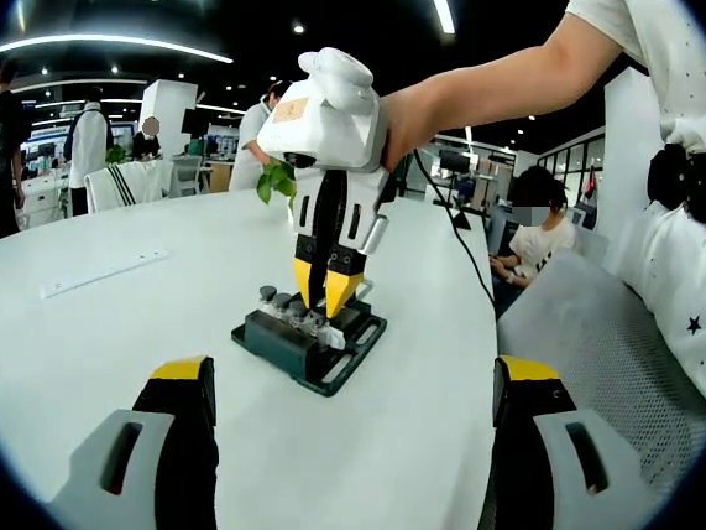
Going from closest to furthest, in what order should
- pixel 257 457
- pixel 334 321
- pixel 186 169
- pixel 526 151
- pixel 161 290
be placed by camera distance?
pixel 257 457 < pixel 334 321 < pixel 161 290 < pixel 186 169 < pixel 526 151

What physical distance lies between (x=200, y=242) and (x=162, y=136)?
466.0cm

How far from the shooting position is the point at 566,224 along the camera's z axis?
855 mm

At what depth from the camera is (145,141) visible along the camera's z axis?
2.448 metres

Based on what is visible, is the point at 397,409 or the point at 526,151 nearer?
the point at 397,409

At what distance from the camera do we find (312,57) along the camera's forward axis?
11.8 centimetres

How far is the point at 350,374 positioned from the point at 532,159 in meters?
6.947

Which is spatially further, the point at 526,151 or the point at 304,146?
the point at 526,151

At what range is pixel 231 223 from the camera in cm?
70.8

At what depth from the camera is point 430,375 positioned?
0.881 feet

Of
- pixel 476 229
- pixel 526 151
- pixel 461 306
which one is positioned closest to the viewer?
pixel 461 306

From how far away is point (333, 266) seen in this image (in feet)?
0.693

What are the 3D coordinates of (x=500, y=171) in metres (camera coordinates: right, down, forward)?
(3.158, -1.940, 4.668)

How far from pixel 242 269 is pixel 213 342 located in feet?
0.681

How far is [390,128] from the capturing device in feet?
0.593

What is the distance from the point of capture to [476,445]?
6.98 inches

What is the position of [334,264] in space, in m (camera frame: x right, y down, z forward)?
(-0.015, -0.001, 0.210)

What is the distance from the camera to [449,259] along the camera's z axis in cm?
68.1

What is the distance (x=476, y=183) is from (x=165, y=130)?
597.2cm

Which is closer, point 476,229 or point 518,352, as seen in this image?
point 518,352

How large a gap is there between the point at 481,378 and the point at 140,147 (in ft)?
13.474

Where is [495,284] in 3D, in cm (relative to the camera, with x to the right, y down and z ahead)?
(60.8, 8.9, 99.7)

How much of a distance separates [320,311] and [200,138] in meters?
3.855
